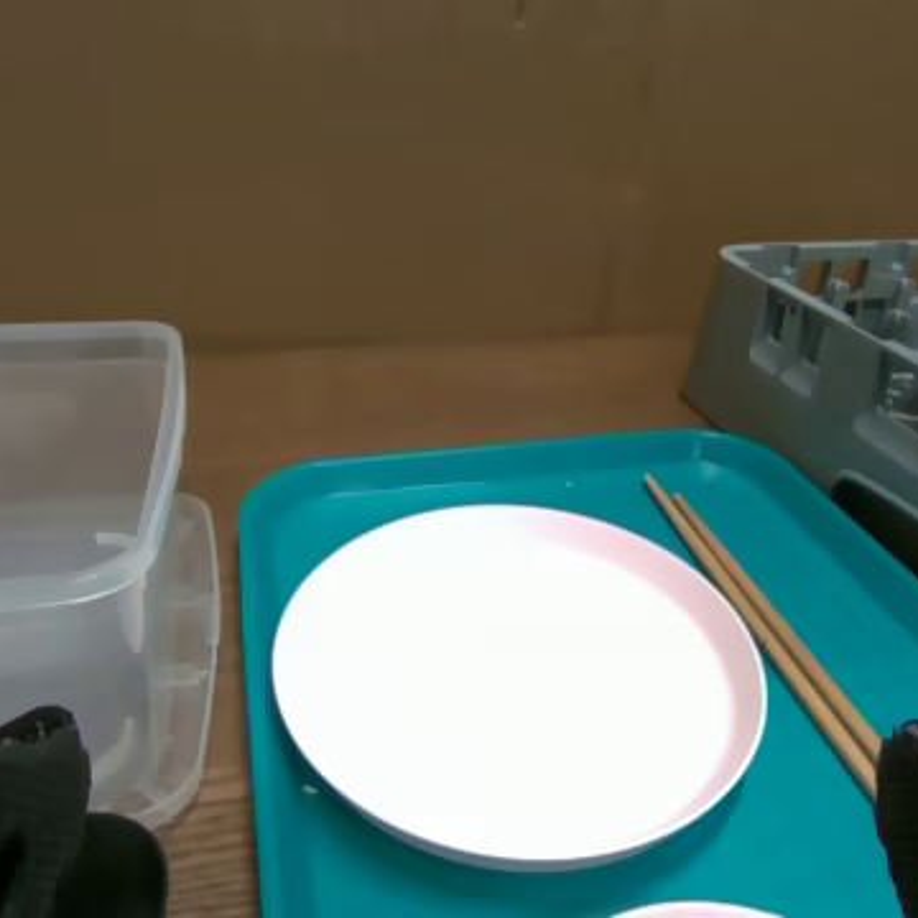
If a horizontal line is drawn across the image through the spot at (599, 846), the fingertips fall above it.
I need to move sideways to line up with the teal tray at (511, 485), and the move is 1.3 cm to the right.
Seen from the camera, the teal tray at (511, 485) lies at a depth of 45.8 cm.
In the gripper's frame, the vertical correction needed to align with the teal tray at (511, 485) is 14.1 cm down.
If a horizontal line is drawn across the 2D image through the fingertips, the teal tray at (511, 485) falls above it.
